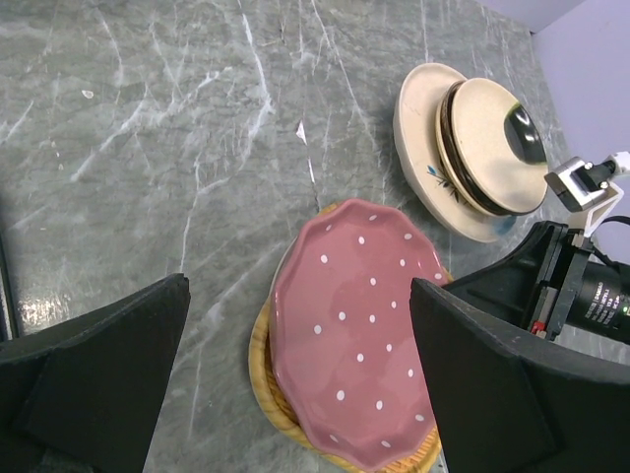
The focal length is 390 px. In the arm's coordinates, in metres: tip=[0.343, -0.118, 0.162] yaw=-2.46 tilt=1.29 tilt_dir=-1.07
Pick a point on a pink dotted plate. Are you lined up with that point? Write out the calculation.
Pink dotted plate: at (345, 352)
Going straight down, the gripper lands at: (190, 326)
Gap right in the picture: about 0.106 m
Gap up in the picture: about -0.014 m
Picture right, in the arm's axes = (cos(yaw), sin(yaw)) = (cos(-2.46), sin(-2.46)) = (-0.777, -0.630)
Picture up, in the arm's axes = (-sin(yaw), cos(yaw)) = (0.630, -0.777)
Move = gap right * picture right + gap up * picture up = 0.106 * (-0.777, -0.630) + (-0.014) * (0.630, -0.777) = (-0.091, -0.056) m
New position = tip + move = (0.343, -0.118) + (-0.091, -0.056) = (0.252, -0.174) m
Distance to move = sqrt((-0.091)^2 + (-0.056)^2) = 0.107 m
Lined up (within 0.02 m)? 0.107 >= 0.02, so no
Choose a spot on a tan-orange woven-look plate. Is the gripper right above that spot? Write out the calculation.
Tan-orange woven-look plate: at (270, 398)
Going straight down, the gripper lands at: (190, 326)
Gap right in the picture: about 0.050 m
Gap up in the picture: about -0.045 m
Picture right, in the arm's axes = (cos(yaw), sin(yaw)) = (cos(-2.46), sin(-2.46)) = (-0.777, -0.630)
Picture up, in the arm's axes = (-sin(yaw), cos(yaw)) = (0.630, -0.777)
Move = gap right * picture right + gap up * picture up = 0.050 * (-0.777, -0.630) + (-0.045) * (0.630, -0.777) = (-0.067, 0.003) m
New position = tip + move = (0.343, -0.118) + (-0.067, 0.003) = (0.276, -0.115) m
Distance to move = sqrt((-0.067)^2 + 0.003^2) = 0.067 m
Lined up (within 0.02 m)? 0.067 >= 0.02, so no
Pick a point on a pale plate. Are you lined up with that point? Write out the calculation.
Pale plate: at (427, 83)
Going straight down, the gripper lands at: (190, 326)
Gap right in the picture: about 0.206 m
Gap up in the picture: about 0.270 m
Picture right, in the arm's axes = (cos(yaw), sin(yaw)) = (cos(-2.46), sin(-2.46)) = (-0.777, -0.630)
Picture up, in the arm's axes = (-sin(yaw), cos(yaw)) = (0.630, -0.777)
Move = gap right * picture right + gap up * picture up = 0.206 * (-0.777, -0.630) + 0.270 * (0.630, -0.777) = (0.010, -0.340) m
New position = tip + move = (0.343, -0.118) + (0.010, -0.340) = (0.353, -0.458) m
Distance to move = sqrt(0.010^2 + (-0.340)^2) = 0.340 m
Lined up (within 0.02 m)? 0.340 >= 0.02, so no
